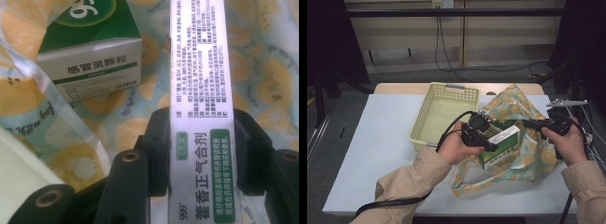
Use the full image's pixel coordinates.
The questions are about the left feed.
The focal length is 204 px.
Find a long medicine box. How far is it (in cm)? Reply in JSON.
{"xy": [199, 93], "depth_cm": 8.5}
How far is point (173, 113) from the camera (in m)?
0.083
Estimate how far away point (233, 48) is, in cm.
27.9
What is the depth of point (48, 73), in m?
0.153
